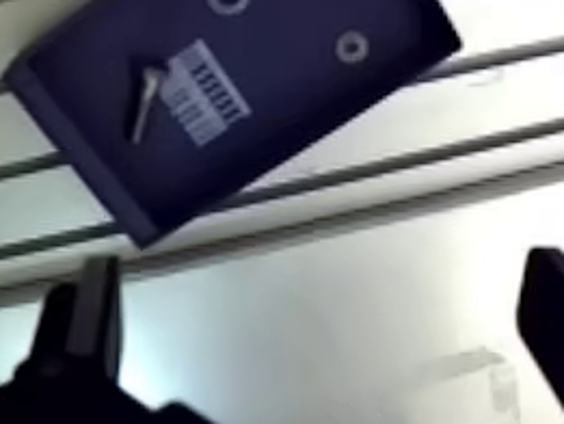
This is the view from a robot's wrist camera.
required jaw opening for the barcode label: 4 centimeters
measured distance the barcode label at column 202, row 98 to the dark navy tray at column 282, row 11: 6 centimeters
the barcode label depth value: 45 centimeters
